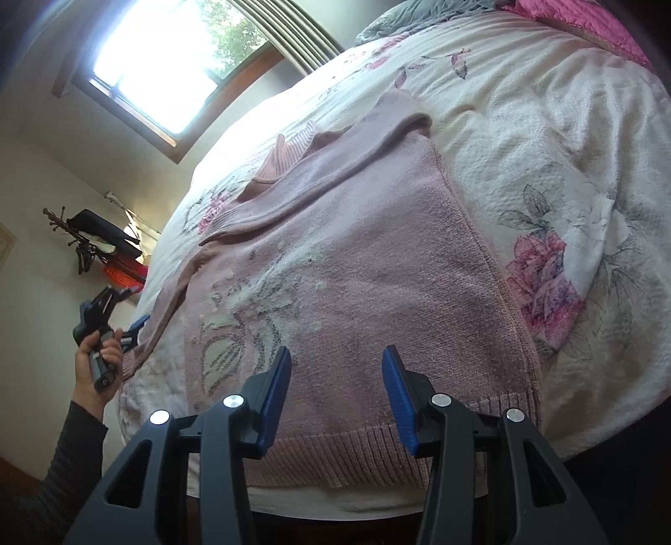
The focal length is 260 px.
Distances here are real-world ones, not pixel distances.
The direct distance between the spot at (459, 345) and the spot at (218, 81) works out to 2432 mm.
The distance from the camera to the spot at (160, 290) exceeds that to the spot at (467, 357) by 338 mm.
The offset in depth of the spot at (190, 322) relative to the spot at (390, 472) is 179 mm.
The depth of the spot at (459, 345) is 173 mm.
For the spot at (218, 81) versus the spot at (312, 185), the deeper object is the spot at (218, 81).
The real-world distance between the spot at (190, 322) and the spot at (160, 290) is approximately 235 mm.
